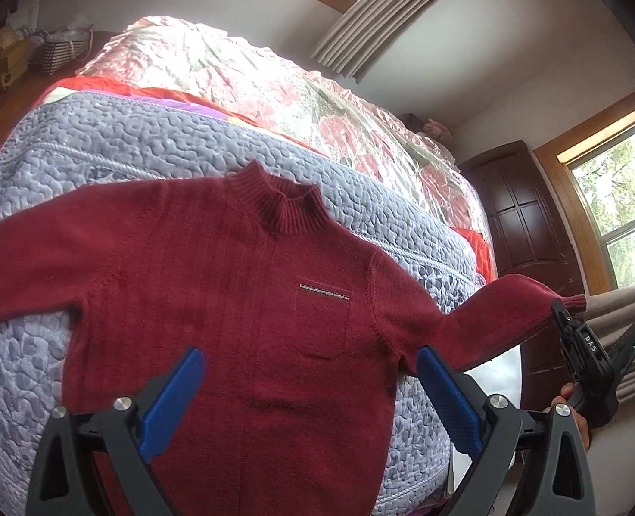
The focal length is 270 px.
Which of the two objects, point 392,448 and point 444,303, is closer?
point 392,448

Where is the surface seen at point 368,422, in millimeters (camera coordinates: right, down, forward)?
(82, 254, 351)

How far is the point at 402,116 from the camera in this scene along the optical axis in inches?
68.97

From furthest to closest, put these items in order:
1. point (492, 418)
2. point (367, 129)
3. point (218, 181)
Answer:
point (367, 129), point (218, 181), point (492, 418)

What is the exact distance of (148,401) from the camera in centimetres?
7.1

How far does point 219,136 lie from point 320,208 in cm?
20.6

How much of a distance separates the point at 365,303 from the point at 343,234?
118mm

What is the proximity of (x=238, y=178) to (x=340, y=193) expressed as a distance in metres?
0.177

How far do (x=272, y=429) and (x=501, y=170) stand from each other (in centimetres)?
176.7

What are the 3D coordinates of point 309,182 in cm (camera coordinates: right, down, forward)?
(-1.2, -12.5, 43.0)

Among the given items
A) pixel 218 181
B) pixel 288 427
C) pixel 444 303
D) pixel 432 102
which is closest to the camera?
pixel 288 427

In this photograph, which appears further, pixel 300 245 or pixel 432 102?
pixel 432 102

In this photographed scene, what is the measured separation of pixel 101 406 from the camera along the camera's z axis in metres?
0.181

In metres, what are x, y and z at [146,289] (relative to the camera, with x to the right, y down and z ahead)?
(-0.201, 0.035, 0.264)

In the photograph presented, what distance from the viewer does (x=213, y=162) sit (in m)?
0.365

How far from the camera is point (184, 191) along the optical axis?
32.4 cm

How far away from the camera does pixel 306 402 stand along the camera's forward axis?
1.047 ft

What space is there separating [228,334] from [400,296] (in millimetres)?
308

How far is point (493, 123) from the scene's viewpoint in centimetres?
149.5

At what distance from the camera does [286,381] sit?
319mm

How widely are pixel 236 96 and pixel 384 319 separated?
83.2cm

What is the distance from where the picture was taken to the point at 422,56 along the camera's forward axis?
1246 mm

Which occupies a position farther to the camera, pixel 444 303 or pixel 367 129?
pixel 367 129
